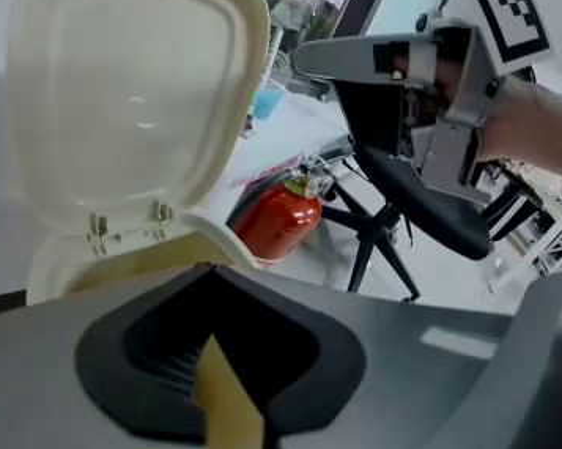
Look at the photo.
The photo places pixel 288,96 at a depth of 85.5 cm.
The photo places pixel 361,63 at a depth of 14.1 cm.
The photo places pixel 391,3 at a depth of 104.0 cm.
The photo places pixel 325,226 at a depth of 115.0 cm.
The photo places pixel 65,254 at a depth of 15.3 cm.
The photo places pixel 343,285 at a depth of 97.5 cm.
Pixel 391,2 is at a depth of 102.7 cm.
